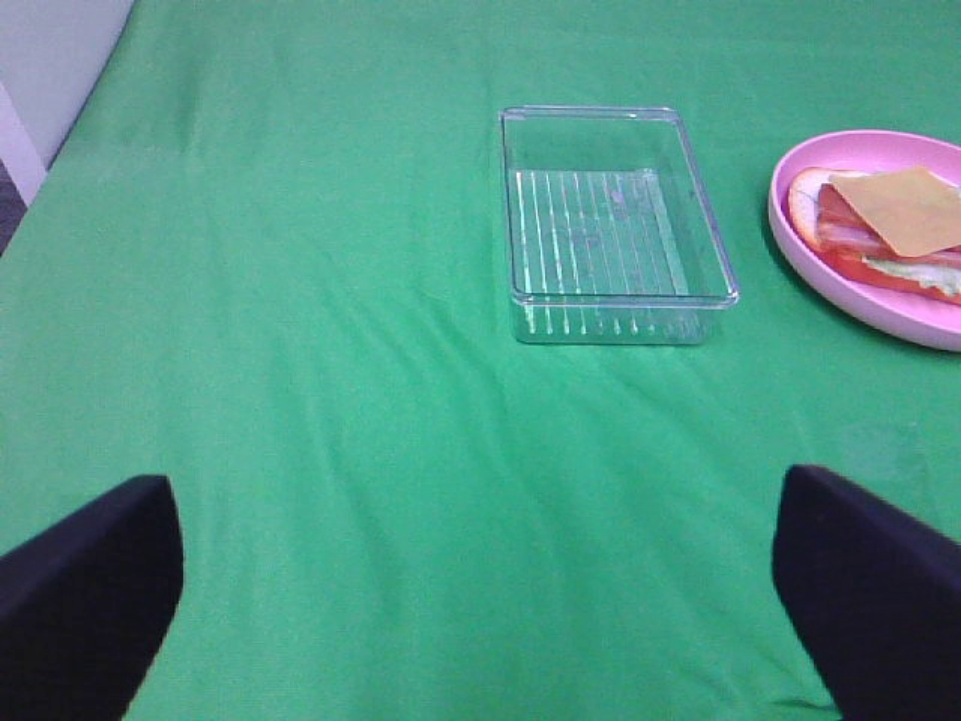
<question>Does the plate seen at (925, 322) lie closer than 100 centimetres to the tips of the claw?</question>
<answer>Yes.</answer>
